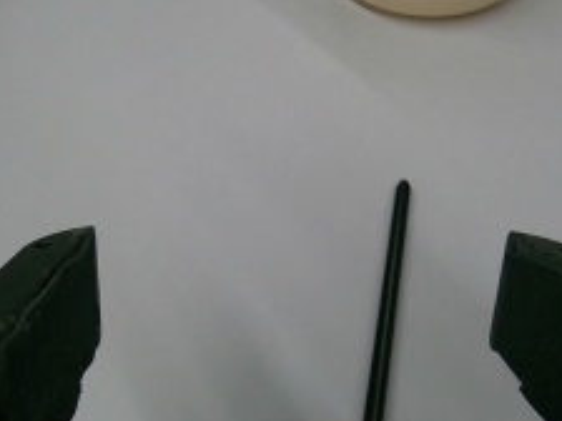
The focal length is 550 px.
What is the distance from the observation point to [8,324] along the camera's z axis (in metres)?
0.065

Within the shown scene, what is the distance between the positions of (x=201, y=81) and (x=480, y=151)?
0.415 ft

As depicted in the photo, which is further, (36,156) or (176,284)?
(36,156)

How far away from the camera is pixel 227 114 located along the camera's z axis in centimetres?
24.1

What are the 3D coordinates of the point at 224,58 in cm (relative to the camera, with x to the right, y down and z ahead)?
(-2.8, -7.4, 26.5)

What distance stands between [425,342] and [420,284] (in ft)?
0.068

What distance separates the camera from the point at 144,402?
0.165 metres

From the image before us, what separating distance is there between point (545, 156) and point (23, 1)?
287 mm

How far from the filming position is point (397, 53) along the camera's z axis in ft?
0.849

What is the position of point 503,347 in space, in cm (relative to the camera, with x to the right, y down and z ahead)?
(4.0, 2.4, 10.0)

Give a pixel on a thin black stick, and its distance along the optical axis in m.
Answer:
[382, 337], 0.173 m

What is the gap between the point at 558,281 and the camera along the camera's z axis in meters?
0.085

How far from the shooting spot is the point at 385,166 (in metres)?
0.217

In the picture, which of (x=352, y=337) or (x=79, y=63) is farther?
(x=79, y=63)

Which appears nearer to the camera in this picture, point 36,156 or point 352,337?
point 352,337

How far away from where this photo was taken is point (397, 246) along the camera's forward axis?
0.192 m

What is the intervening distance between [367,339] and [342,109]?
10.6 cm

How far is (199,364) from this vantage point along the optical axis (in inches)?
6.75
